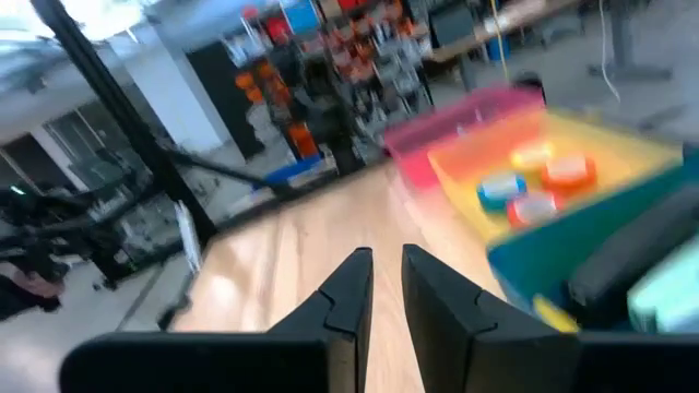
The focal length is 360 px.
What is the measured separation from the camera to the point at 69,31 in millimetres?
613

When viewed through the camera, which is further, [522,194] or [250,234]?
[250,234]

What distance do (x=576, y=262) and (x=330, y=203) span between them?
47.4 centimetres

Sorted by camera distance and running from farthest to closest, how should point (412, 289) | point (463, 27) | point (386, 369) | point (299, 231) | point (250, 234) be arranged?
1. point (463, 27)
2. point (250, 234)
3. point (299, 231)
4. point (386, 369)
5. point (412, 289)

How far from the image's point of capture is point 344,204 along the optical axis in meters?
0.690

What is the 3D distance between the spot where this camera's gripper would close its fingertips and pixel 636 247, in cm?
27.2

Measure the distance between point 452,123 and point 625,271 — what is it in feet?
1.717

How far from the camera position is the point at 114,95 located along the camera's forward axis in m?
0.661

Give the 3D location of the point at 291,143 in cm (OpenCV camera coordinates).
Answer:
(-49.1, -46.1, 292.0)

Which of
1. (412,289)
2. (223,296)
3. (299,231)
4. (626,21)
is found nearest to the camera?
(412,289)

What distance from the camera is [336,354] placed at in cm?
3.6

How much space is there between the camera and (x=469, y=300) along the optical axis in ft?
0.226

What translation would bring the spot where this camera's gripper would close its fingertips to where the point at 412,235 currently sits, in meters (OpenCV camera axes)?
(0.078, 0.033, 0.397)

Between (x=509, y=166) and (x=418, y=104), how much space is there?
1.998m

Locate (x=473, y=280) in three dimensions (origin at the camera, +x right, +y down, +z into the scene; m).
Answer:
(0.134, 0.088, 0.385)

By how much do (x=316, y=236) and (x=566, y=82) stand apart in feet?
11.094

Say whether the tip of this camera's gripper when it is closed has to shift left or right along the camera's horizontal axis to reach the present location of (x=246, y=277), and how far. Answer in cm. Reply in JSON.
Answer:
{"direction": "left", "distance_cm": 18.8}

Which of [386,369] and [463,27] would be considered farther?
[463,27]

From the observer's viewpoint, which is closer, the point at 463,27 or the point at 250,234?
the point at 250,234

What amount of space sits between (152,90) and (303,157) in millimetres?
2646

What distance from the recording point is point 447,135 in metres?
0.750

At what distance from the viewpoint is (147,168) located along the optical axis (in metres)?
0.727

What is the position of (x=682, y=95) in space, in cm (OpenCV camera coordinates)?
(208.0, -65.2, 219.6)

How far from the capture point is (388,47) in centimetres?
227.8

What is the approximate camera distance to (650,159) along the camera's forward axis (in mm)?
381

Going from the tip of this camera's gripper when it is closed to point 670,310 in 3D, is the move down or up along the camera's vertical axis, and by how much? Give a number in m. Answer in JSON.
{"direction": "down", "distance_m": 0.057}

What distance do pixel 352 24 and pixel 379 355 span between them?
2.286m
